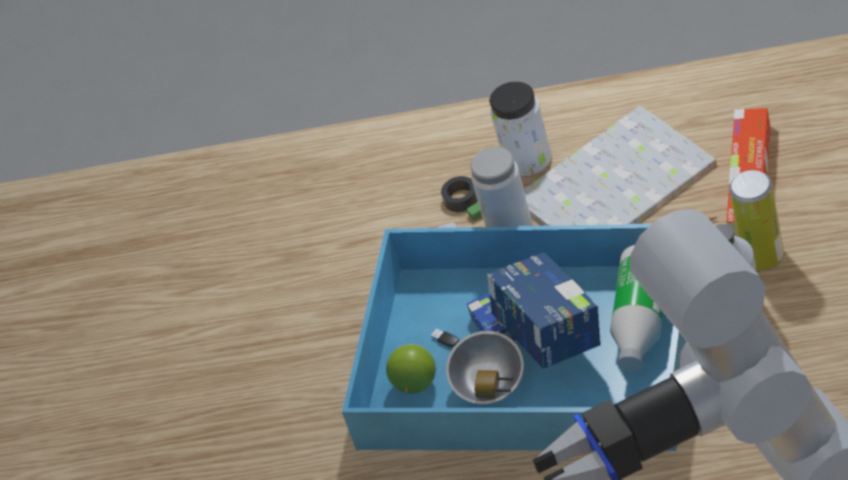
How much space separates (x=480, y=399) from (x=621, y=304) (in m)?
0.209

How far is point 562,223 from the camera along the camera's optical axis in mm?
3494

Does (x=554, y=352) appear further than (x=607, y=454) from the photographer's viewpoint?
Yes

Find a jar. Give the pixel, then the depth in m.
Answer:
[499, 189], 3.395 m

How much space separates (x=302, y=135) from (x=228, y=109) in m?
1.253

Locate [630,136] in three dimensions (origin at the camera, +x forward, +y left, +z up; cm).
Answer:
(357.5, -27.4, 13.7)

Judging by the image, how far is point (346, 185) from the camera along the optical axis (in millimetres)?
3642

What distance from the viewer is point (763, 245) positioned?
3.343 metres

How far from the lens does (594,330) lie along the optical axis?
10.768ft

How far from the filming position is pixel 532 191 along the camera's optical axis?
3.544 m

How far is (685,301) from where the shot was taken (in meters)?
2.676

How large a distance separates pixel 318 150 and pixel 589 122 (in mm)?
376

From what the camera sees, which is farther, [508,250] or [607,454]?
[508,250]

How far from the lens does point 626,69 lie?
15.777 feet

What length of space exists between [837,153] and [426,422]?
66.9cm

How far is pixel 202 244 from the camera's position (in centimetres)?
362.4

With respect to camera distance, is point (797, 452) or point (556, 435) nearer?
point (797, 452)

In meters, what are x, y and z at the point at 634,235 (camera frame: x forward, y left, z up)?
(3.385, -0.264, 0.006)
